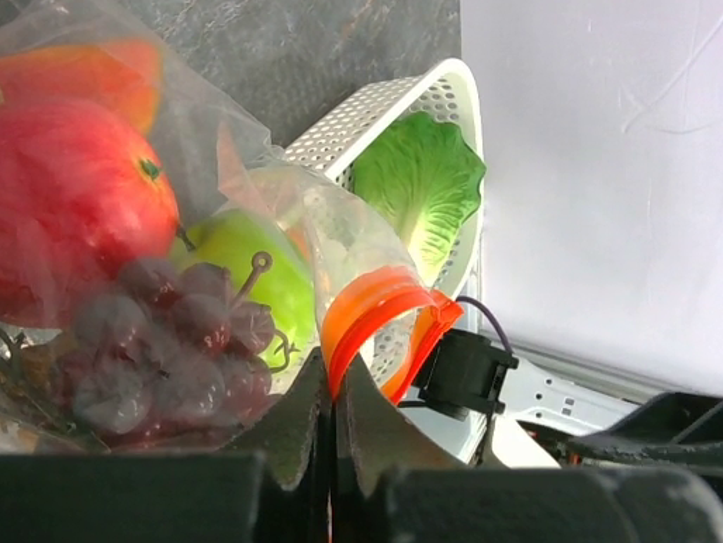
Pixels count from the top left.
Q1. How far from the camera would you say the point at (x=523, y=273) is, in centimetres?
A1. 85.4 cm, roughly.

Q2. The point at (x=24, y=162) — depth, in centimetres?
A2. Its depth is about 18.6 cm.

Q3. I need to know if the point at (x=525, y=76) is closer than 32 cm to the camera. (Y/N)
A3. N.

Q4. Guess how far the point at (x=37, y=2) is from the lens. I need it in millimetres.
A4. About 255 mm.

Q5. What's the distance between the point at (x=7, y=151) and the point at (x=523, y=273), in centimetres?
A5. Estimated: 76.6 cm.

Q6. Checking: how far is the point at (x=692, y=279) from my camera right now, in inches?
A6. Roughly 28.5 in.

